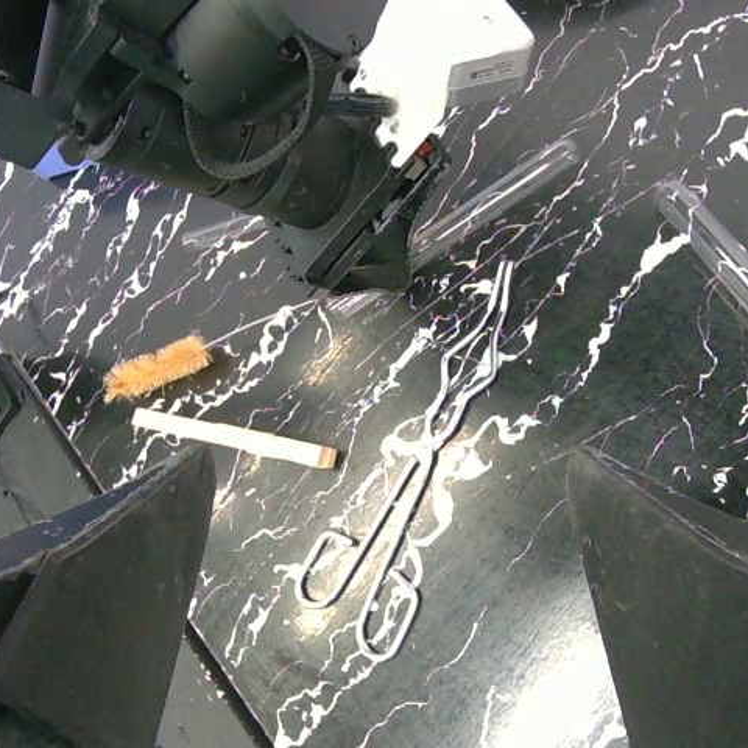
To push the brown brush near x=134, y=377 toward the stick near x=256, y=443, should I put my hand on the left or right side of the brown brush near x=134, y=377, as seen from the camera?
left
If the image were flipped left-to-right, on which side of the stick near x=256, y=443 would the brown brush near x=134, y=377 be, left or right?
right
